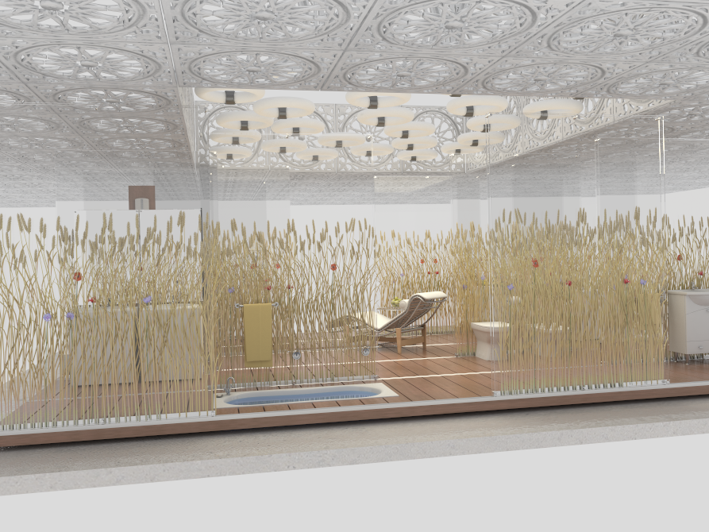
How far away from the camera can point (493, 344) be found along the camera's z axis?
256 inches

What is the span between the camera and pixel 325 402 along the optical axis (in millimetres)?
6392

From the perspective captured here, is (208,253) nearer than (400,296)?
Yes

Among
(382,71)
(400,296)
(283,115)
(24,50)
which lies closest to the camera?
(24,50)

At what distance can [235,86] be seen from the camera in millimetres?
5995

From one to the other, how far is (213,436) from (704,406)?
4.51 meters

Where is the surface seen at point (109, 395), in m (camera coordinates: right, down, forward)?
(-1.99, 1.06, 5.78)

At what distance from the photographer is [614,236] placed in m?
6.65

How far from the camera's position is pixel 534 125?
6483mm

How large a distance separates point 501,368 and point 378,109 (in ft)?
11.9

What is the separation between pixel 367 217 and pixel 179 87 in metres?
2.32

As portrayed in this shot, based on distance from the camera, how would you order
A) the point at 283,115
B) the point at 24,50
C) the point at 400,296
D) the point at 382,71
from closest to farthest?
the point at 24,50
the point at 382,71
the point at 283,115
the point at 400,296

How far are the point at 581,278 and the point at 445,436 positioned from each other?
206cm

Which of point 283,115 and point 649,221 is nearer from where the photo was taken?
point 649,221

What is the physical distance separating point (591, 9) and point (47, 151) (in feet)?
13.8

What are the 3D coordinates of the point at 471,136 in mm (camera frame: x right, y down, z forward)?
(1718, -1911, 10310)

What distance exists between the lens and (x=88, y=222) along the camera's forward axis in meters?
5.74

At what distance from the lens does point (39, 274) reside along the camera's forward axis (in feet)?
18.6

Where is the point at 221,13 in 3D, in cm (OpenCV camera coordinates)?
(-79, -152, 422)

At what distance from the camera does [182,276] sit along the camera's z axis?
5.88 meters

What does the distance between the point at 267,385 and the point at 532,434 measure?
9.18ft

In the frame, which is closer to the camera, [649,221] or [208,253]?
[208,253]

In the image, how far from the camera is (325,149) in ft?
24.2
